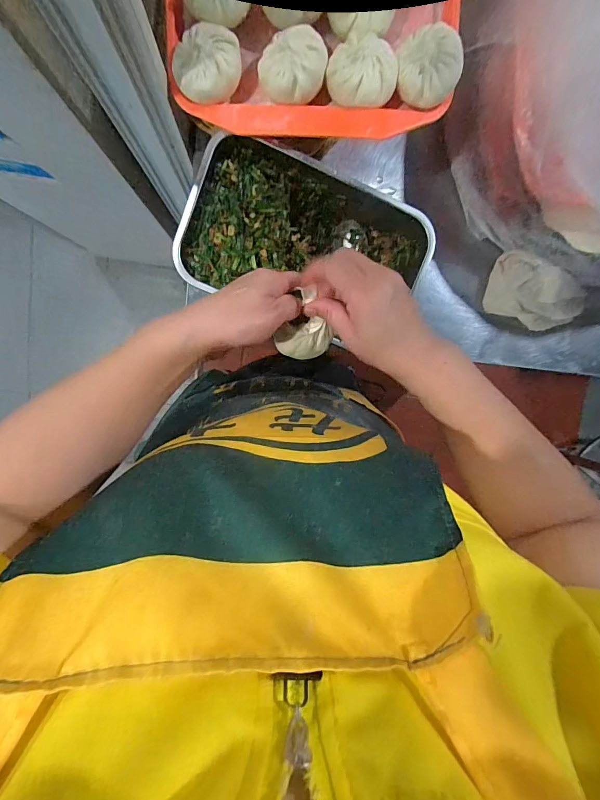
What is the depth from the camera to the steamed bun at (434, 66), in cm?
37.8
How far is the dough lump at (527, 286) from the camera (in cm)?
57.3
